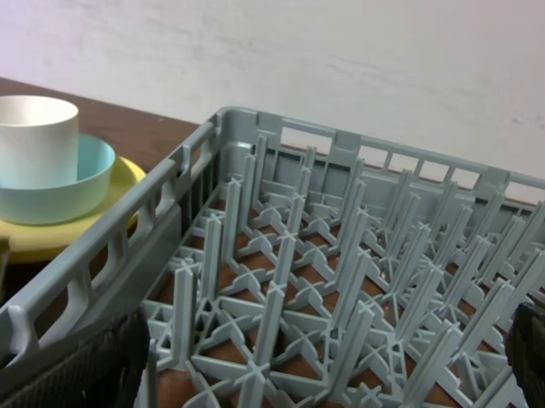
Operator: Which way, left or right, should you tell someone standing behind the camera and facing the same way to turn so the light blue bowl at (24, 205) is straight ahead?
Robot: left
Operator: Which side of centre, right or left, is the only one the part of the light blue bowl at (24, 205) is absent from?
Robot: right
